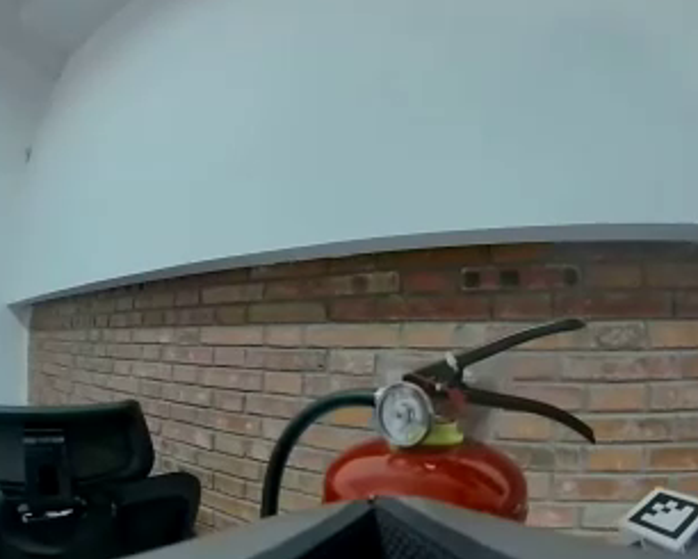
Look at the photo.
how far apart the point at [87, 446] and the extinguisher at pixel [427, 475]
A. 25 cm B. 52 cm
B
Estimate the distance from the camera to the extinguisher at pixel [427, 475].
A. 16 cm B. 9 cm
A
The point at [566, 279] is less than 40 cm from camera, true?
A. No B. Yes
A
